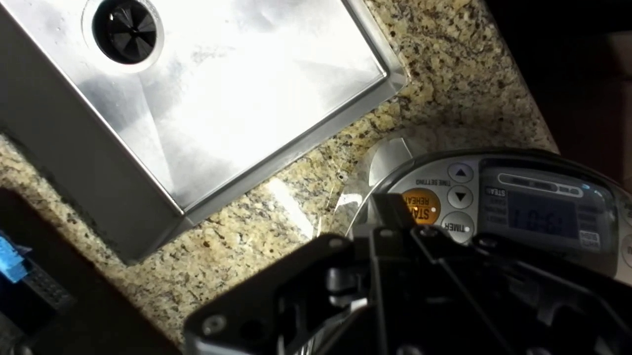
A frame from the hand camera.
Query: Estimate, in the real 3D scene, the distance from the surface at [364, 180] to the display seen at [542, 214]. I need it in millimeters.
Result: Straight line: 147 millimeters.
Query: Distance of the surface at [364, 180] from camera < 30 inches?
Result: Yep
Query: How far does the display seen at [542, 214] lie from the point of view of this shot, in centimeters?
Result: 22.2 centimeters from the camera.
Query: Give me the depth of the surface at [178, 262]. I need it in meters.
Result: Estimated at 0.426 meters.
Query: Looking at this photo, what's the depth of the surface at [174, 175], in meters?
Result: 0.554 meters or so.
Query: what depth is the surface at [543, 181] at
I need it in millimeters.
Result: Roughly 227 millimeters from the viewpoint.
